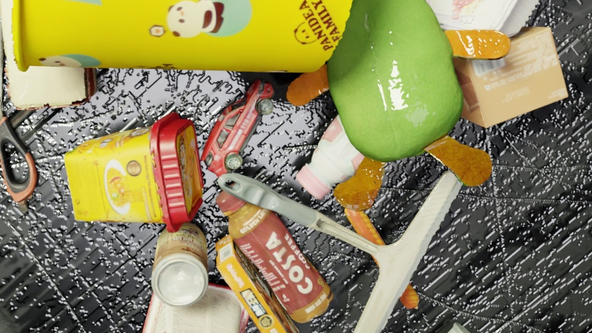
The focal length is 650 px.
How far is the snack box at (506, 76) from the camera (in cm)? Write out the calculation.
Endpoints: (462, 95), (558, 58)
Actual size ≈ 11.2 cm
Apparent size = √((558 − 462)² + (95 − 58)²) = 103 px
Depth = focal length × actual size / apparent size = 650 × 11.2 / 103 = 70.7 cm
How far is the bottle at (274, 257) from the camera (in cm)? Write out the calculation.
Endpoints: (222, 191), (317, 316)
Actual size ≈ 18.0 cm
Apparent size = √((317 − 222)² + (316 − 191)²) = 157 px
Depth = focal length × actual size / apparent size = 650 × 18.0 / 157 = 74.5 cm
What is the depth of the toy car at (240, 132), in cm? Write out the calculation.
Endpoints: (263, 81), (212, 172)
Actual size ≈ 11.6 cm
Apparent size = √((263 − 212)² + (172 − 81)²) = 104 px
Depth = focal length × actual size / apparent size = 650 × 11.6 / 104 = 72.5 cm
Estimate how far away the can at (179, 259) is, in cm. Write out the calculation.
Endpoints: (183, 223), (183, 306)
Actual size ≈ 9.0 cm
Apparent size = 306 − 223 = 83 px
Depth = focal length × actual size / apparent size = 650 × 9.0 / 83 = 70.5 cm
